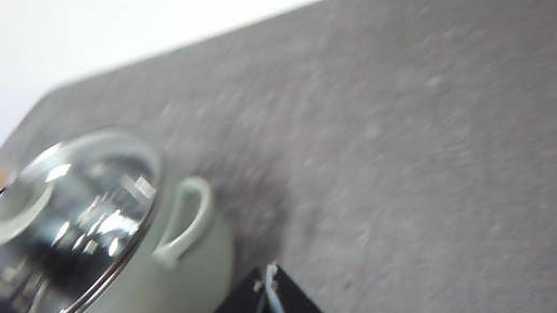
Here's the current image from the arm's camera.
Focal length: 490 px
Left or right: in which direction does the lid need to move to be horizontally centred, with the camera kept still?
right
Do the gripper's fingertips sit within 10 in of the pot seen at (x=90, y=262), measured in a straight line? Reply YES or NO.
NO
